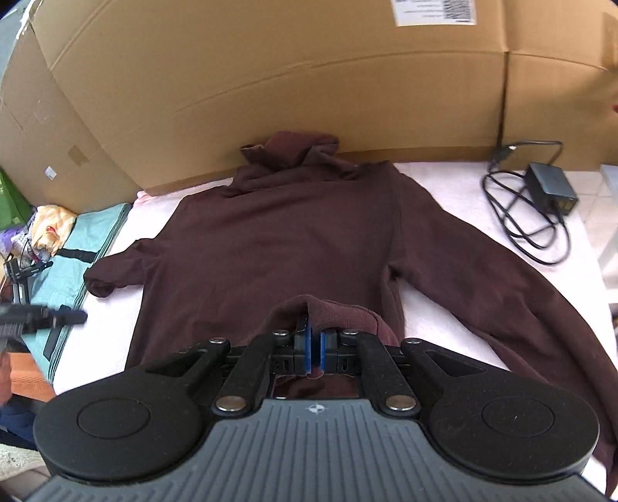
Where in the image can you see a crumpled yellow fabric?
(52, 228)

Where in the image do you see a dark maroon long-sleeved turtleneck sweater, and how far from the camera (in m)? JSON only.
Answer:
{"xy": [277, 232], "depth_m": 0.345}

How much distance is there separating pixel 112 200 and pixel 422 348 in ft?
2.649

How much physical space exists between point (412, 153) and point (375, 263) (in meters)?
0.178

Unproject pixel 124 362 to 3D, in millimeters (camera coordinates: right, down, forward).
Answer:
(-267, 146, 316)

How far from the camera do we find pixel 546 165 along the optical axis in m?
0.244

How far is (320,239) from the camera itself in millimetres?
317

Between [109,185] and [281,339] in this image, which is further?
[109,185]

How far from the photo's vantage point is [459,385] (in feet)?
0.201

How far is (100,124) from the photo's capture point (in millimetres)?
369

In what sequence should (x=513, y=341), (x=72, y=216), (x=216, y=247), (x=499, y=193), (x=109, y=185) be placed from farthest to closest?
(x=72, y=216) → (x=109, y=185) → (x=216, y=247) → (x=499, y=193) → (x=513, y=341)

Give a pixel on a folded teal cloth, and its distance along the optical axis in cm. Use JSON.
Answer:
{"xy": [95, 232], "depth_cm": 60.9}

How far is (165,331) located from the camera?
313mm

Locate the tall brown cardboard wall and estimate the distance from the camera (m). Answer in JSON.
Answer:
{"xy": [270, 77], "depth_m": 0.290}

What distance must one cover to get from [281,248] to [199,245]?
0.135m

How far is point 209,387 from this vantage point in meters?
0.066

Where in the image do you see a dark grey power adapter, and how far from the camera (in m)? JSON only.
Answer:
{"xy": [552, 187], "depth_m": 0.231}

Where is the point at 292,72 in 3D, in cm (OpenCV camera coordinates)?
(-2.7, -21.2, 28.1)

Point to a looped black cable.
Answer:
[518,217]

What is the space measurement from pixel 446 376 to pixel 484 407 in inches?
0.63

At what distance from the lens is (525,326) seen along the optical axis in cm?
18.9

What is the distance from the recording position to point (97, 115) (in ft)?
1.148

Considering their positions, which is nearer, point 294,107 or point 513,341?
point 513,341
